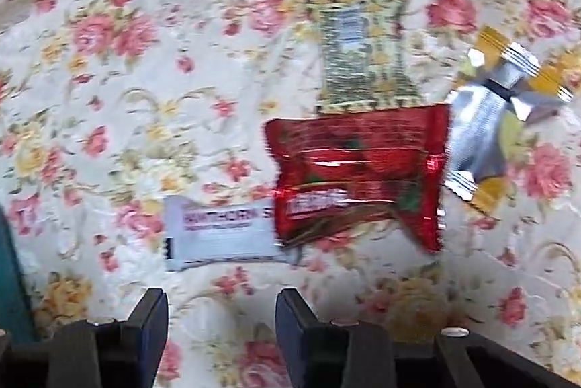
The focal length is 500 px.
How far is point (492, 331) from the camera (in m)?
0.193
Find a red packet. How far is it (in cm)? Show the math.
Location: (346, 169)
Opposite edges: (279, 178), (441, 178)
Span in pixels = 441 - 279 = 162 px
Actual span ≈ 6.8 cm
Distance = focal length * actual span / span in pixels = 500 * 6.8 / 162 = 21.0 cm
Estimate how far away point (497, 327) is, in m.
0.193
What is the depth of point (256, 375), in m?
0.221
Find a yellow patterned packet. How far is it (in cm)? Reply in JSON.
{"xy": [504, 93], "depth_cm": 19.0}
